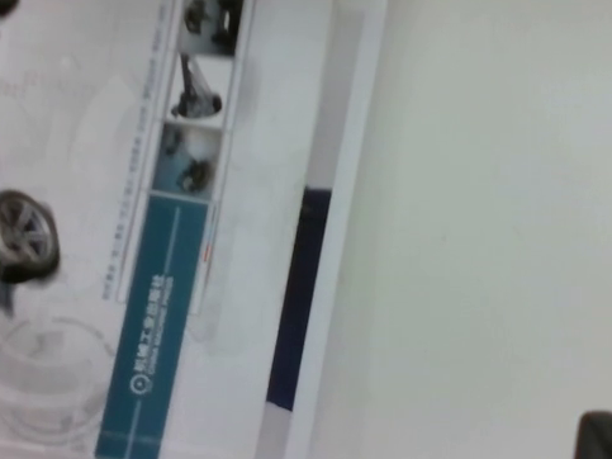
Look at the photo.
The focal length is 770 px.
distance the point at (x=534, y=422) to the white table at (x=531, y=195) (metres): 0.093
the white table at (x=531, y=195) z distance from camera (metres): 0.321
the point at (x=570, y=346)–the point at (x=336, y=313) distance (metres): 0.098
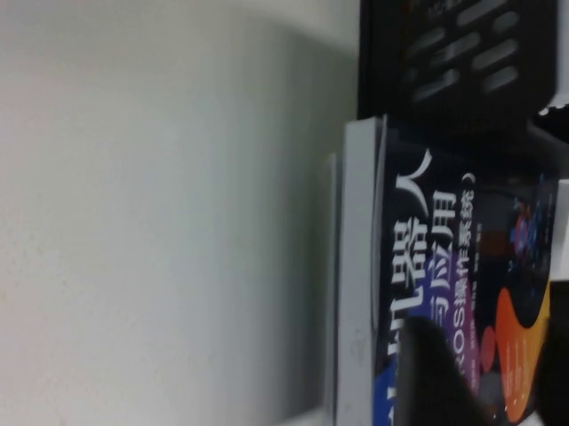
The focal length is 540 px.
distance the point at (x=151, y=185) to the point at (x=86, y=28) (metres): 0.066
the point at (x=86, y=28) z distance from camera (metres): 0.209
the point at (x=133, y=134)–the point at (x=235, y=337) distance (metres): 0.107
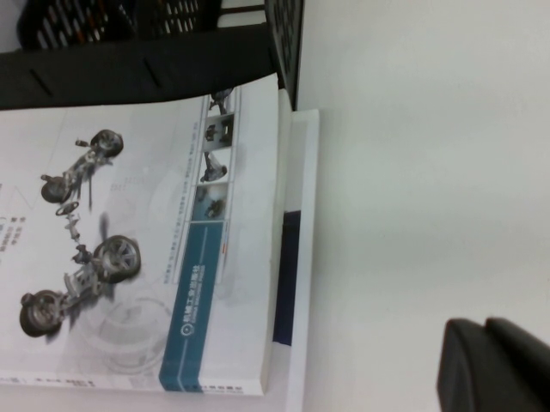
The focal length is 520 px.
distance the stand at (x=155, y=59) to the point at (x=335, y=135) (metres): 0.134
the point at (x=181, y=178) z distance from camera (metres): 0.334
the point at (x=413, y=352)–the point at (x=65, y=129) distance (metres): 0.279
